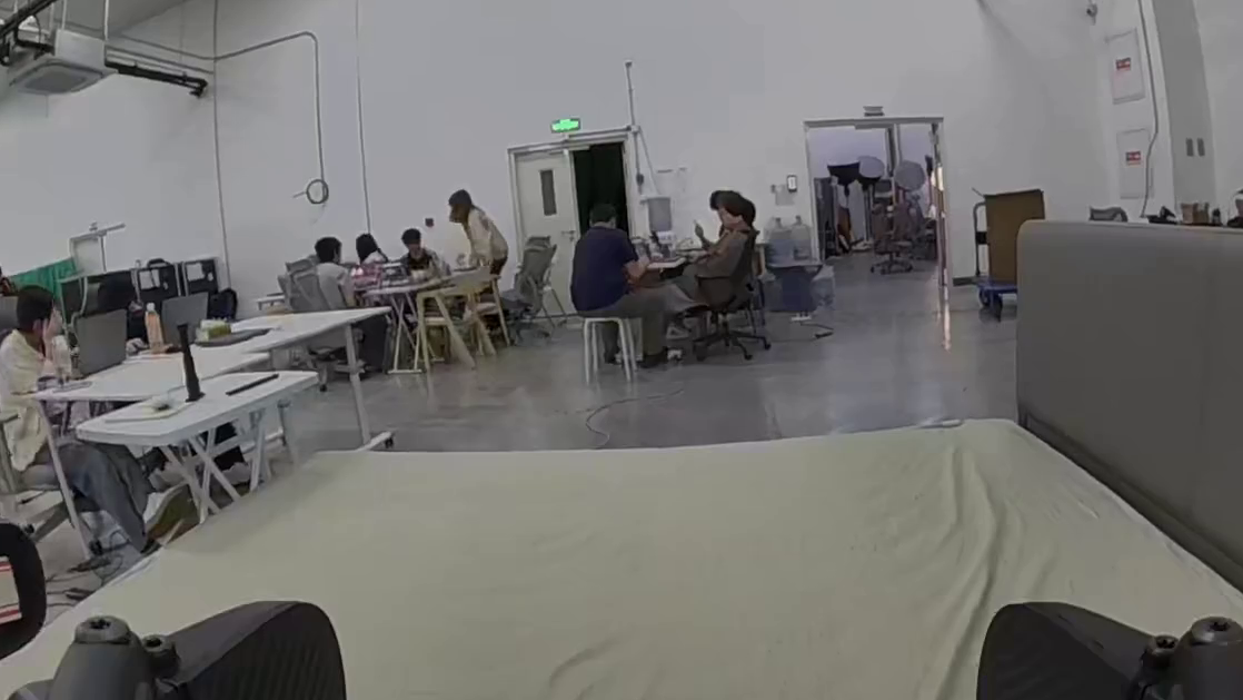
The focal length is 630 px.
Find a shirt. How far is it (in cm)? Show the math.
Position in the image: (603, 259)
Edges: (591, 312), (611, 226)
Apparent span = sqrt((611 - 591)^2 + (312 - 226)^2) = 88 px
True span ≈ 60.1 cm
Distance = focal length * true span / apparent span = 630 * 60.1 / 88 = 430.3 cm
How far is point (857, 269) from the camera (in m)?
7.58
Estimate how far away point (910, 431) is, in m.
1.50
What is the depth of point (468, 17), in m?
6.99
